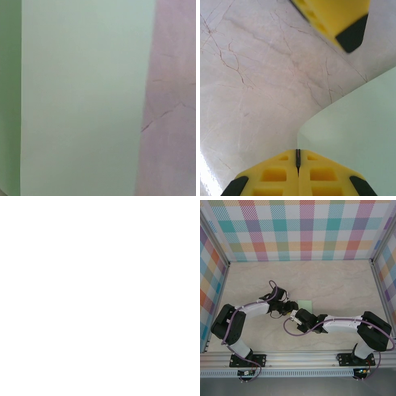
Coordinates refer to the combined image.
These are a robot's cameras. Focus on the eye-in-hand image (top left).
Q1. Between the spot at 8,79 and the paper at 82,136, which is further from where the shot was taken?
A1. paper at 82,136

Q2. Of the spot at 29,98 and the spot at 127,103, which lies nearer to the camera?
A2. spot at 29,98

Q3. Taking depth into account, what's the distance between the paper at 82,136 and the spot at 127,103, in m? Number only.
A3. 0.04

Q4. i need the depth for the spot at 32,137
Answer in m. Number only.
A4. 0.14

Q5. Is the spot at 89,125 in front of the spot at 53,69, as seen from the camera?
A5. no

Q6. How far back from the lens is the spot at 78,117, in m? Number only.
A6. 0.16

